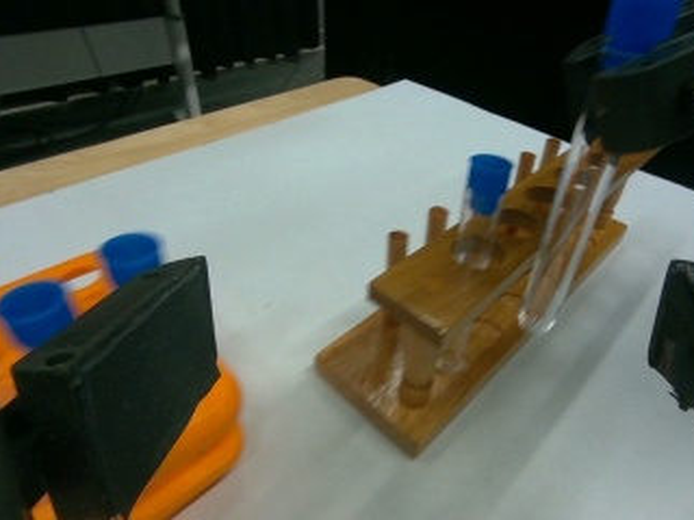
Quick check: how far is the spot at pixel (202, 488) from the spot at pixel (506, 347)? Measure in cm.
15.5 cm

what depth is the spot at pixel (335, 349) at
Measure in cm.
23.8 cm

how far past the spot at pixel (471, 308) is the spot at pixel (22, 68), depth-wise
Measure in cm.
129.3 cm

